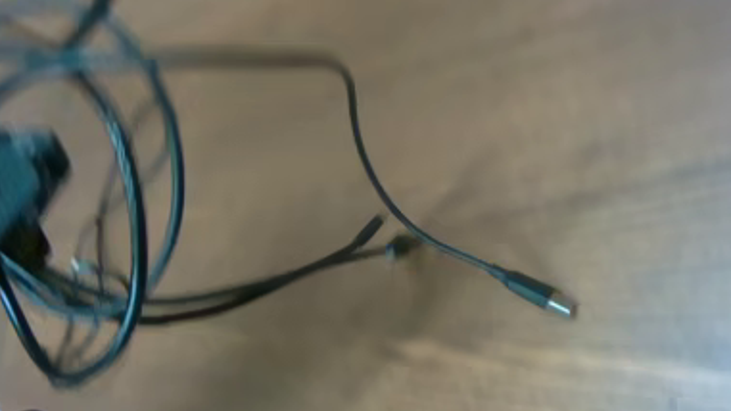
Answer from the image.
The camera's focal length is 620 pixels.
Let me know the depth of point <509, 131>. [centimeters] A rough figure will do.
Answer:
41 centimeters.
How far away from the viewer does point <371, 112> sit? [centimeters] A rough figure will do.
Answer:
50 centimeters.
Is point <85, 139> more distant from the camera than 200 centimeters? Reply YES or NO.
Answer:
NO.
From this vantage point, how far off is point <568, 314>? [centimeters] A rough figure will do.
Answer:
34 centimeters.
